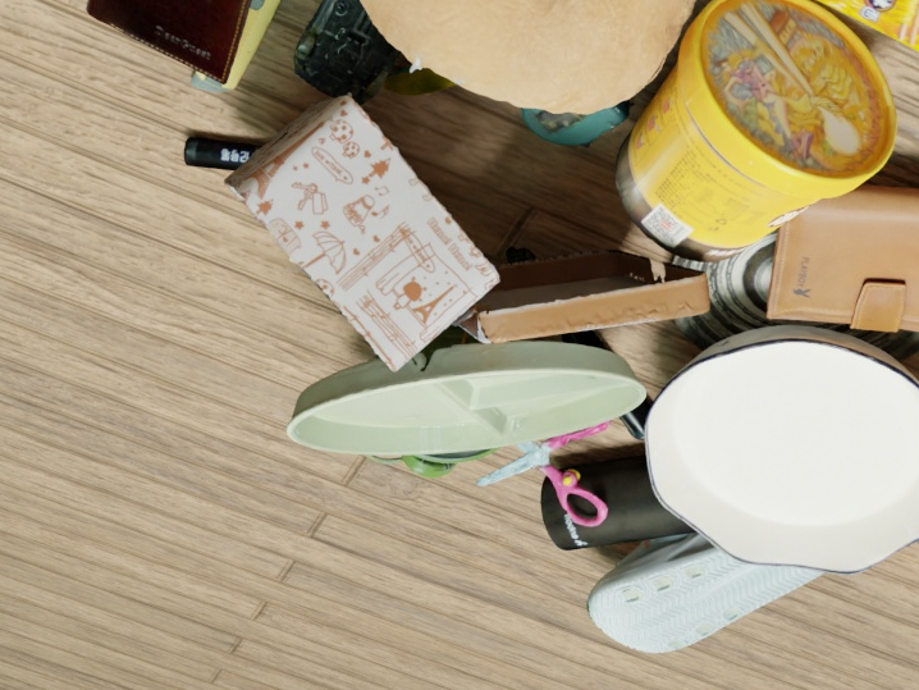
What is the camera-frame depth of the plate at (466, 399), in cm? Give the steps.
Opposite edges: (287, 427), (645, 388)
Real size parallel to the image plane ≈ 23.1 cm
Size in pixels = √((645 − 287)² + (427 − 388)²) = 360 px
Focal length ≈ 1170 px
Distance from the camera = focal length × real size ÷ size in pixels = 1170 × 23.1 ÷ 360 = 75.1 cm
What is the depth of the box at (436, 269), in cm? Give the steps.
Opposite edges: (298, 116), (693, 315)
Real size parallel to the image plane ≈ 25.7 cm
Size in pixels = √((693 − 298)² + (315 − 116)²) = 442 px
Distance from the camera = focal length × real size ÷ size in pixels = 1170 × 25.7 ÷ 442 = 68.0 cm
